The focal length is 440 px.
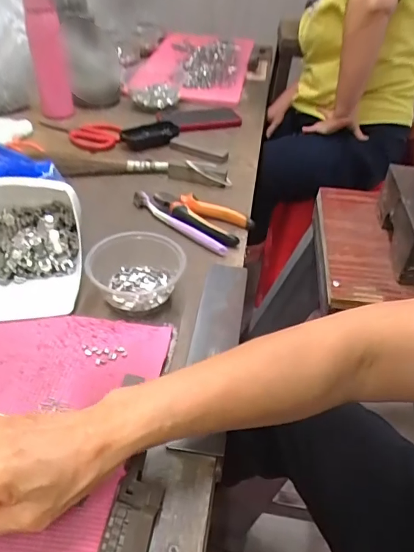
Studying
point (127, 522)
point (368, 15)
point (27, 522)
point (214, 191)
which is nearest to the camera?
point (27, 522)

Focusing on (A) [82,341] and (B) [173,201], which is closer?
(A) [82,341]

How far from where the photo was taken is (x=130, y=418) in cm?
30.8

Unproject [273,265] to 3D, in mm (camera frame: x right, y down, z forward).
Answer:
(228, -34, 1506)

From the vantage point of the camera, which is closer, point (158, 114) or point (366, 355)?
point (366, 355)

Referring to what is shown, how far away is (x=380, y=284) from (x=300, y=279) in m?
0.305

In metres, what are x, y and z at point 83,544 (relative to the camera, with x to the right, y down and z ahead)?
(-0.086, 0.189, 0.310)

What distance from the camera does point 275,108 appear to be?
1.340m

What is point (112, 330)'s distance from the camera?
457 millimetres

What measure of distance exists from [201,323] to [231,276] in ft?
0.274

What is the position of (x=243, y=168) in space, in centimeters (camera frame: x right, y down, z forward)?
(6.5, -19.4, 79.6)

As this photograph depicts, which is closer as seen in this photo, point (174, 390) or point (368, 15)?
point (174, 390)

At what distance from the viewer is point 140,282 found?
0.517 meters

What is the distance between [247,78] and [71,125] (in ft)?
1.705

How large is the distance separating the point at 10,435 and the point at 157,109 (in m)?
0.812

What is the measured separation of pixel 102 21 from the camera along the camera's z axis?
130.0 cm

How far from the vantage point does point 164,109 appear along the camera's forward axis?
0.963 metres

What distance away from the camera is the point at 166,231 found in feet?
2.041

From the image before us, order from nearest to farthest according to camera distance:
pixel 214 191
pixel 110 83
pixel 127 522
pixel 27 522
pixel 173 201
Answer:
1. pixel 27 522
2. pixel 127 522
3. pixel 173 201
4. pixel 214 191
5. pixel 110 83

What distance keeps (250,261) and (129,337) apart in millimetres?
1032

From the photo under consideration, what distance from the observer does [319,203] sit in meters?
0.783

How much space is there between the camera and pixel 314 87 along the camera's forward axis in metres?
1.220

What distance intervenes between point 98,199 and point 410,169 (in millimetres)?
488
